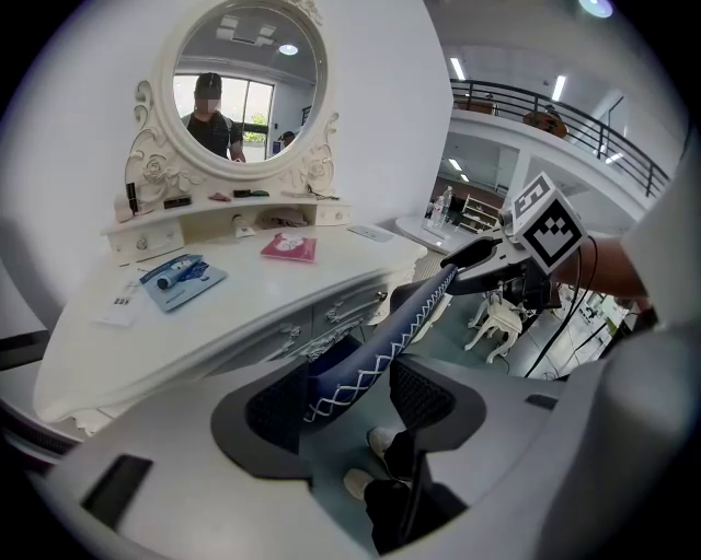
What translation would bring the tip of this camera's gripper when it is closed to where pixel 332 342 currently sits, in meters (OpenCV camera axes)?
(-0.051, 0.116, 0.301)

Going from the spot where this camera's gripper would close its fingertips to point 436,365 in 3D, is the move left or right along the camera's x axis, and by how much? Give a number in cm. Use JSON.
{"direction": "right", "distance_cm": 3.3}

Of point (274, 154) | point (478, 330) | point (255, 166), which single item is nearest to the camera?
point (255, 166)

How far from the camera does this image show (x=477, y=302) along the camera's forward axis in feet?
5.807

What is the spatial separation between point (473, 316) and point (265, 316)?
78.90 inches

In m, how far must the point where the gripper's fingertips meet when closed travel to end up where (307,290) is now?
0.164

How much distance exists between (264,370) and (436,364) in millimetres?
80

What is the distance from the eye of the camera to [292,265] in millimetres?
304

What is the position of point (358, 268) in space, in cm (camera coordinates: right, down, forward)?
(2.1, -2.0, 34.6)

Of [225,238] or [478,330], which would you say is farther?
[478,330]

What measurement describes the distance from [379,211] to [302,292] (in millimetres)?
880

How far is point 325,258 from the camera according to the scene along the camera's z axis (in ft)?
1.159

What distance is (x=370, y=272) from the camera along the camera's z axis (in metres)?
0.347

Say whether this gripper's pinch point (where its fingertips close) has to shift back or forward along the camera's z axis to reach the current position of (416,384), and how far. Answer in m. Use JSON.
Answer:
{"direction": "back", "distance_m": 0.045}

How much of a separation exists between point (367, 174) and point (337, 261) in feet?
2.054

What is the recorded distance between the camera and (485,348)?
3.810 feet

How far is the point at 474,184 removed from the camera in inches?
168.31

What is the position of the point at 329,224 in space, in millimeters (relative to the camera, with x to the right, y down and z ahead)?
(-70, -188, 563)

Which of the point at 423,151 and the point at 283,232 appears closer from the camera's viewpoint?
the point at 283,232

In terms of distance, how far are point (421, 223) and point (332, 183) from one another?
721 mm

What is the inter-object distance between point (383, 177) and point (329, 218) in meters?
0.535

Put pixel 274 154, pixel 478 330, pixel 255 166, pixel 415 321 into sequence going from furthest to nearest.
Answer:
pixel 478 330 → pixel 274 154 → pixel 255 166 → pixel 415 321

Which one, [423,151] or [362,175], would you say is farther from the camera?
[423,151]

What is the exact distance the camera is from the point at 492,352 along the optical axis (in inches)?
40.46

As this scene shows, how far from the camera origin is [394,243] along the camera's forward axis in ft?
1.775

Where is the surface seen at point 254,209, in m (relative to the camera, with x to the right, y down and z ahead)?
(-0.292, -0.213, 0.451)

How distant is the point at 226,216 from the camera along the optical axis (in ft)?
1.307
